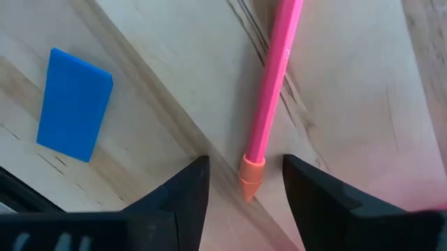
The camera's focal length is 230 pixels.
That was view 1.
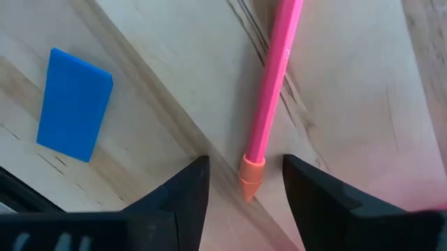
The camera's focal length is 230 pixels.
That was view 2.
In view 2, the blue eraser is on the left.
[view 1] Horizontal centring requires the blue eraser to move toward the right.
